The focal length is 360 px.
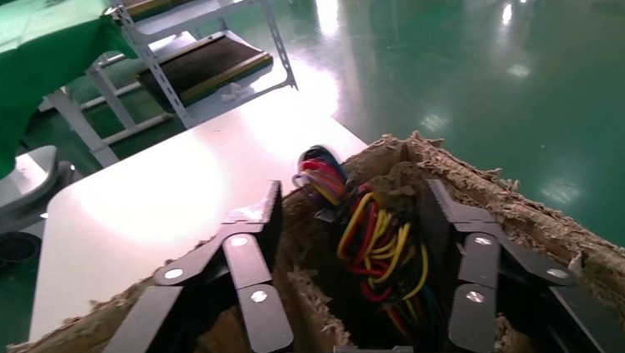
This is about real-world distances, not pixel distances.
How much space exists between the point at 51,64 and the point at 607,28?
2.733 m

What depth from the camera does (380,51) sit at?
2.599 metres

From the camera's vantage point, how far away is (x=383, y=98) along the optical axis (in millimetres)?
2111

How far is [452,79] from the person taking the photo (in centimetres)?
207.3

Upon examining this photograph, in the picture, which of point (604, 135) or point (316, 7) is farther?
point (316, 7)

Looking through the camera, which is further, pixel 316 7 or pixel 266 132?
pixel 316 7

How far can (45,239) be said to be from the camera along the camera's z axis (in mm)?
685

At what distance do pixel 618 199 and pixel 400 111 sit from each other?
3.485 ft

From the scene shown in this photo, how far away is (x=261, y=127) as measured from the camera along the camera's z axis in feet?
2.598

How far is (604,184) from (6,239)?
2.372 metres

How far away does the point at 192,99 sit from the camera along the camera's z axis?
5.237ft

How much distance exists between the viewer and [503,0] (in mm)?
2762

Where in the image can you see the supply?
(374, 253)

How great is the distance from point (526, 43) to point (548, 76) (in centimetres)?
43.5

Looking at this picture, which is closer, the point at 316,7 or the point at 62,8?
the point at 62,8

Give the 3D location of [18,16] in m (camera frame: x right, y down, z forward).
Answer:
(-1.125, -0.613, 1.448)

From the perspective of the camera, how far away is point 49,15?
4.350 feet

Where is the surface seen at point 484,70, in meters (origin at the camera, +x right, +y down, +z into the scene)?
(0.992, -0.611, 2.044)
